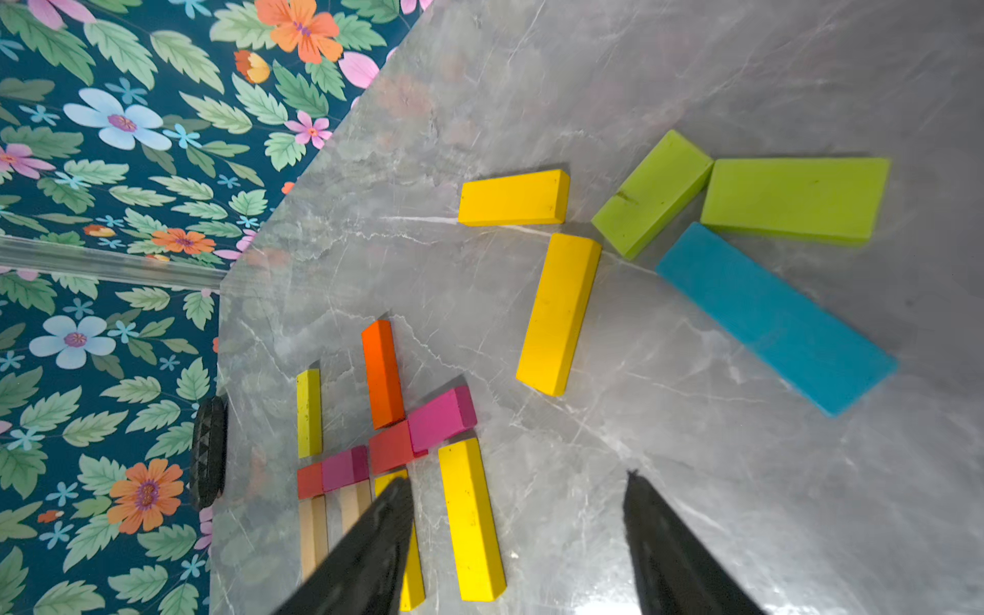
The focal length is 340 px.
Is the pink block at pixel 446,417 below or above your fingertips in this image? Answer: above
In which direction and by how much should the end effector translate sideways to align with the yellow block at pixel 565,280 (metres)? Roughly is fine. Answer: right by 0.04
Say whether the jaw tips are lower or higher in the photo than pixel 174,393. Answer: lower
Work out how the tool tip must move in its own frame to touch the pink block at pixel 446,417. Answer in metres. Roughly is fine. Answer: left by 0.04; down by 0.10; forward by 0.13
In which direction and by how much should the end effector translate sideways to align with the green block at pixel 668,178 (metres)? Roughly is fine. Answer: right by 0.08
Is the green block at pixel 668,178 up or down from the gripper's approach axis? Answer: up
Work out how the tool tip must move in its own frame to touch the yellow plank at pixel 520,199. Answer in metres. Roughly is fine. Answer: right by 0.01; up by 0.04; forward by 0.18
